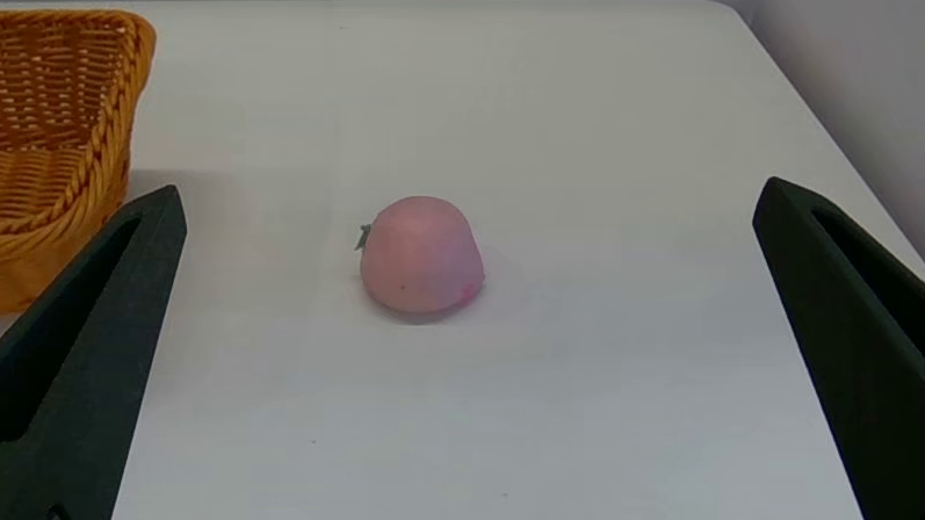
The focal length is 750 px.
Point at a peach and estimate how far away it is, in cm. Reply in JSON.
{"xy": [421, 257], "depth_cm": 35.1}
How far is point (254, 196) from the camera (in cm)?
46.5
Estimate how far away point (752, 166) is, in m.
0.480
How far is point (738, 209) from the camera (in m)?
0.445
